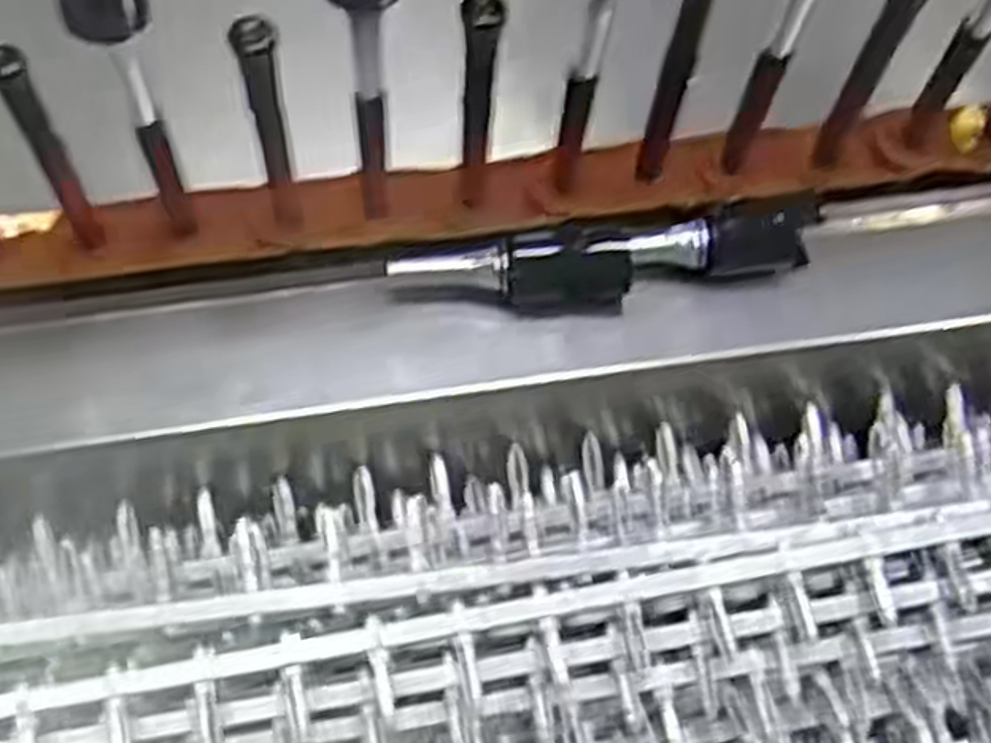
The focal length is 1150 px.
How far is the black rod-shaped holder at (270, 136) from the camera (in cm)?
57.5
